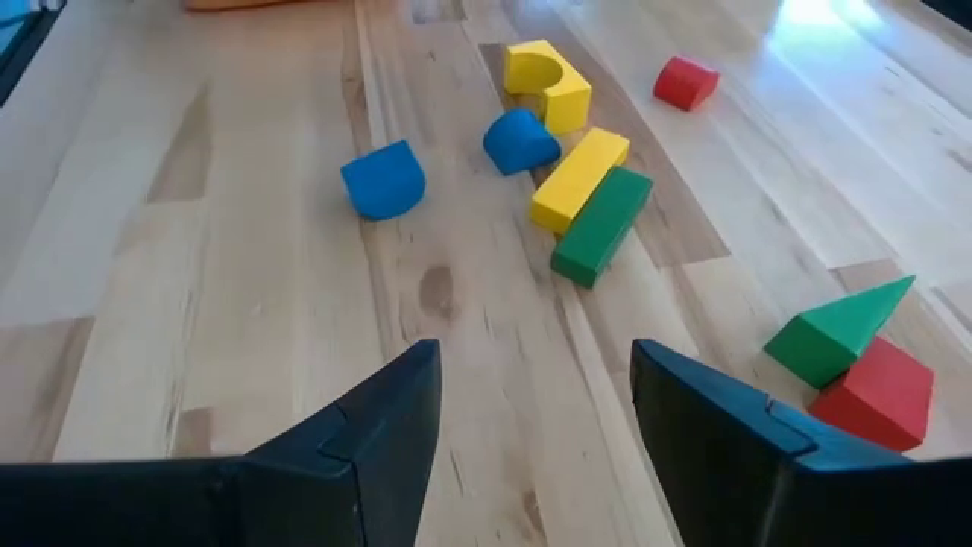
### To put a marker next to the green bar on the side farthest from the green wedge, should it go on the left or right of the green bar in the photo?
left

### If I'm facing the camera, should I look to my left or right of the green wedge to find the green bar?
right

